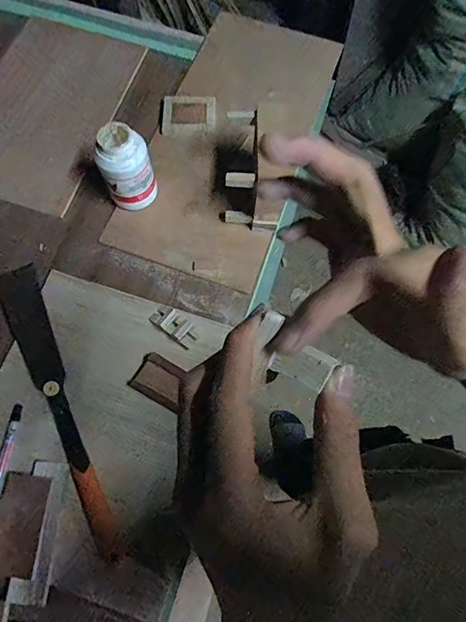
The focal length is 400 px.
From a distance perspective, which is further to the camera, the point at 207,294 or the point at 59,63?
the point at 59,63

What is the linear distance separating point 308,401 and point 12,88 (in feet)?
3.596

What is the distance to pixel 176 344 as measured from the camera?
0.738 m

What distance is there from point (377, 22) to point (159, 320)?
1.373m

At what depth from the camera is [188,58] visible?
3.301 feet

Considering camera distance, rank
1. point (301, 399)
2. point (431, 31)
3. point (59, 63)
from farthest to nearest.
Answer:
point (431, 31), point (59, 63), point (301, 399)

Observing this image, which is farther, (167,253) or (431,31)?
(431,31)

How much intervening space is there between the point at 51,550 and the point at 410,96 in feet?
5.796

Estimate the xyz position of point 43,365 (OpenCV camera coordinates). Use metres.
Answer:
(-0.335, 0.097, 0.704)

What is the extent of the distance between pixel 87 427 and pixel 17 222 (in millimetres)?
450

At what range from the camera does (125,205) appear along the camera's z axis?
831 mm

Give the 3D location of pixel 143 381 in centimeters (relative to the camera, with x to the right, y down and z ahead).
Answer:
(-15.7, 12.5, 70.2)

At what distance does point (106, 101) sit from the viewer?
3.238ft

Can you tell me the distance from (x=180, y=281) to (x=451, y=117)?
1123 mm

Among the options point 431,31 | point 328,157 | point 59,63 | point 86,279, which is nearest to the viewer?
point 328,157

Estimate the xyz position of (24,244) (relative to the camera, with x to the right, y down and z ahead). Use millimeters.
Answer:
(-418, -132, 811)

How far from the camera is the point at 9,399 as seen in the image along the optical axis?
69.1cm

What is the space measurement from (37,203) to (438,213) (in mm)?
1246

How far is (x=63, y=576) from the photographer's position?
0.601m

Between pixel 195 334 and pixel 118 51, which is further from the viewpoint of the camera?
pixel 118 51

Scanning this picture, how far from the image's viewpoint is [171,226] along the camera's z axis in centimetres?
84.5

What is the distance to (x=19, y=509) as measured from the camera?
2.059 feet

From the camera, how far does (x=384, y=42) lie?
1460mm
